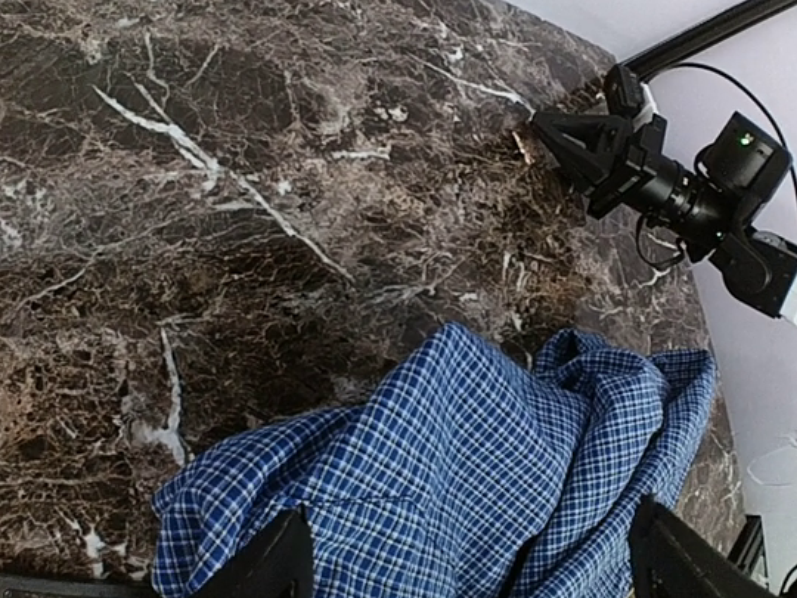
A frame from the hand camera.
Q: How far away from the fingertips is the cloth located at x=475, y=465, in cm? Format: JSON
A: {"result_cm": 13.4}
